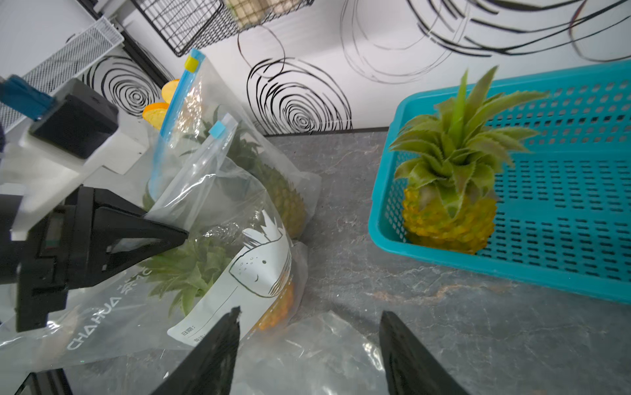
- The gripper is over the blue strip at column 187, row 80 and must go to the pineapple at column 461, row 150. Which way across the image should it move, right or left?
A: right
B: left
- A
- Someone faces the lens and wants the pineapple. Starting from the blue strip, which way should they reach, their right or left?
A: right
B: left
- B
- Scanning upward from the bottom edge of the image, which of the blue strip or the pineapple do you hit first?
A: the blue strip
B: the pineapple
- B
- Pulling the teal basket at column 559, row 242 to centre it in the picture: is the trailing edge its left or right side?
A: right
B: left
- A
